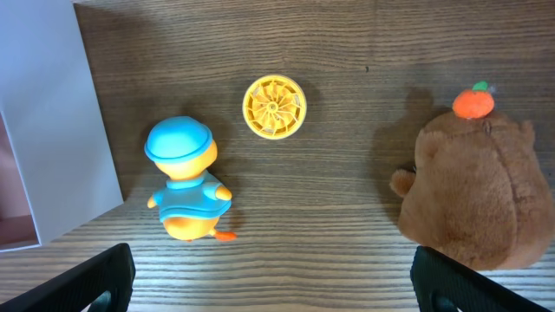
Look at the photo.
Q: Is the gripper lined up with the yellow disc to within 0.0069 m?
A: No.
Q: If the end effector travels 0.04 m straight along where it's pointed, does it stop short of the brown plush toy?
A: Yes.
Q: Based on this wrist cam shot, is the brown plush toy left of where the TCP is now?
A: No.
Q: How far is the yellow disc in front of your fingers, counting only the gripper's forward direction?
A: It's 0.150 m.
